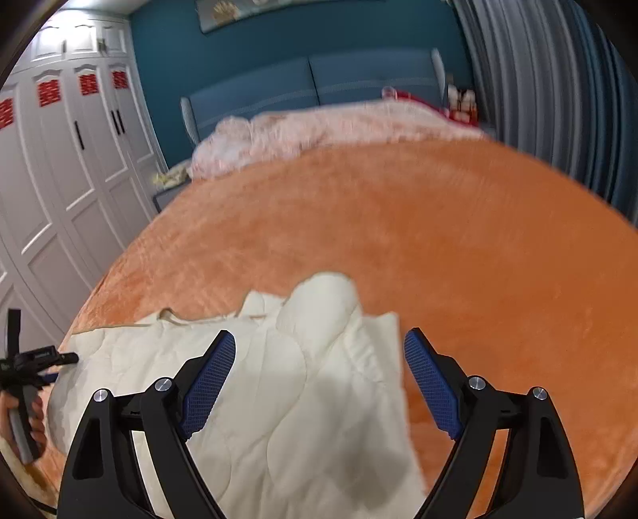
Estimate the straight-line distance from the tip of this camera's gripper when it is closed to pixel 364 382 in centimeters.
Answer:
10.7

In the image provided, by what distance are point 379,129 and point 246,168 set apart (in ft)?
2.398

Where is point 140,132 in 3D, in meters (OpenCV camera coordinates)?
(-1.470, -1.107, 1.388)

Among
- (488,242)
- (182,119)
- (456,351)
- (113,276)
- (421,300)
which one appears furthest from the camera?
(182,119)

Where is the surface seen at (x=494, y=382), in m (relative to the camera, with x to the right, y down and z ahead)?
(0.186, 0.122, 0.194)

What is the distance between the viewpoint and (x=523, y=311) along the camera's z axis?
0.807 ft

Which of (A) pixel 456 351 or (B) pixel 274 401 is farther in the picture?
(A) pixel 456 351

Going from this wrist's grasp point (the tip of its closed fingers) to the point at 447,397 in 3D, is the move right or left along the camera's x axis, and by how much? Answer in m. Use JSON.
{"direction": "right", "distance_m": 0.042}

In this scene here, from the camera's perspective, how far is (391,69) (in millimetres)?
1247

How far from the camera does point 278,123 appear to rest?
1.235 m

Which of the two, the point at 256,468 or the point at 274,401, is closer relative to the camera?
the point at 256,468

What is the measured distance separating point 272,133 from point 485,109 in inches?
68.45

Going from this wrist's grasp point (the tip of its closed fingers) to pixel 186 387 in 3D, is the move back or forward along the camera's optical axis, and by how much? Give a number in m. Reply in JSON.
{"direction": "back", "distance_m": 0.058}

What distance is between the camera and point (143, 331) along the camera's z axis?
330 mm

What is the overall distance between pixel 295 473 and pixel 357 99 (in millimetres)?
1788

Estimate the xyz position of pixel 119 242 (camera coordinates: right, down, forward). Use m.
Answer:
(-1.307, -0.162, 1.214)

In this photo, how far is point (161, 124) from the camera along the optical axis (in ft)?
4.938

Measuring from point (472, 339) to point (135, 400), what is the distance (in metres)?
0.309

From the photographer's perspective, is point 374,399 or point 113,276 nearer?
point 374,399

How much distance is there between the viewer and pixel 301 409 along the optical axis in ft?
0.643

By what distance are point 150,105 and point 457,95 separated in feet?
8.223

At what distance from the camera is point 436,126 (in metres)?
1.073

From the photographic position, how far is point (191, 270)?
1.661 ft

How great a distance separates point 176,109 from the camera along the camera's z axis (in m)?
1.434

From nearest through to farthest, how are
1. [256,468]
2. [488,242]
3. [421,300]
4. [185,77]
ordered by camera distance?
[256,468]
[421,300]
[488,242]
[185,77]

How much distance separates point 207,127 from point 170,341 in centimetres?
167.7

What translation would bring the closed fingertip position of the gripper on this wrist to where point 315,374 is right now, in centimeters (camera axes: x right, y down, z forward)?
(-0.6, 6.5, 9.1)
